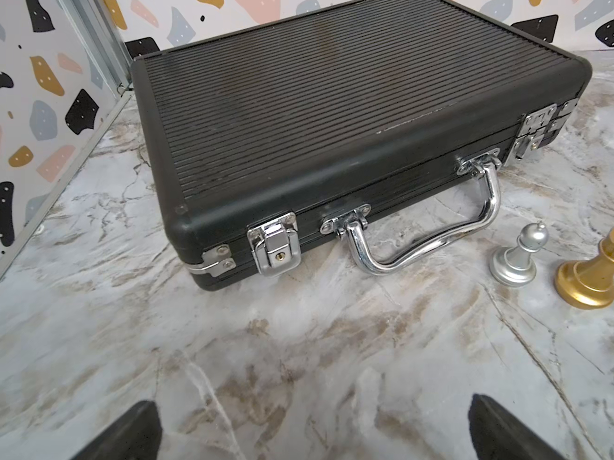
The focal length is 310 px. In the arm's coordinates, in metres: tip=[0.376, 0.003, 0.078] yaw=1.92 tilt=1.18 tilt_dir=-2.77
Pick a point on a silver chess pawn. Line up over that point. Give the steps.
Silver chess pawn: at (513, 268)
Where the gripper would land: (321, 453)
Gap right in the image ≈ 0.117 m
Gap up in the image ≈ 0.084 m
Image right, in the arm's axes = (cos(yaw), sin(yaw)) = (cos(1.92), sin(1.92)) = (-0.342, 0.940)
Image up, in the arm's axes = (-sin(yaw), cos(yaw)) = (-0.940, -0.342)
Move = gap right · image right + gap up · image up = 0.117 · (-0.342, 0.940) + 0.084 · (-0.940, -0.342) = (-0.119, 0.081) m
Target = tip + move = (0.376, 0.003) + (-0.119, 0.081) = (0.257, 0.084) m
Distance to move = √((-0.119)² + 0.081²) = 0.144 m
Lined up before the move (within 0.02 m)? 0.144 ≥ 0.02, so no
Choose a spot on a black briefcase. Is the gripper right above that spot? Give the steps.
Black briefcase: at (317, 118)
Where the gripper would land: (321, 453)
Gap right in the image ≈ 0.003 m
Gap up in the image ≈ 0.157 m
Image right, in the arm's axes = (cos(yaw), sin(yaw)) = (cos(1.92), sin(1.92)) = (-0.342, 0.940)
Image up, in the arm's axes = (-sin(yaw), cos(yaw)) = (-0.940, -0.342)
Move = gap right · image right + gap up · image up = 0.003 · (-0.342, 0.940) + 0.157 · (-0.940, -0.342) = (-0.149, -0.051) m
Target = tip + move = (0.376, 0.003) + (-0.149, -0.051) = (0.227, -0.048) m
Distance to move = √((-0.149)² + (-0.051)²) = 0.157 m
Lined up (within 0.02 m)? 0.157 ≥ 0.02, so no
